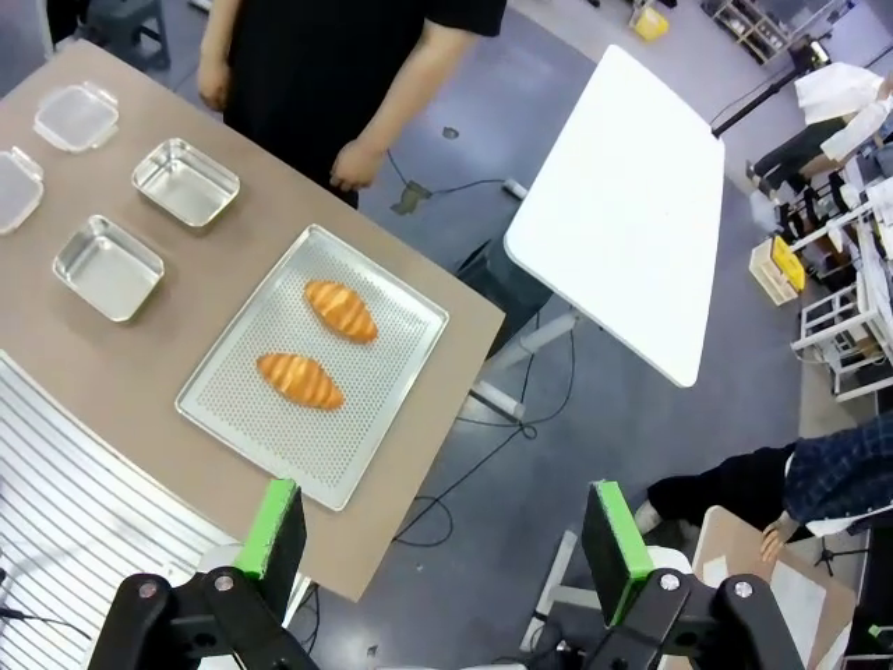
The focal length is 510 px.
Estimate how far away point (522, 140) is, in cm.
246.3
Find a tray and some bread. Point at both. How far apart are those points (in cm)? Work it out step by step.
Tray: pixel (324, 450), depth ≈ 76.8 cm
Bread: pixel (299, 377), depth ≈ 74.3 cm
Difference in the image plane ≈ 12.0 cm
Depth difference = 76.8 − 74.3 = 2.5 cm
Total distance = √(difference in the image plane² + depth difference²) = √(12.0² + 2.5²) = 12.3 cm
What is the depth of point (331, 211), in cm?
90.5
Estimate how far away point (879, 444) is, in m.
0.928
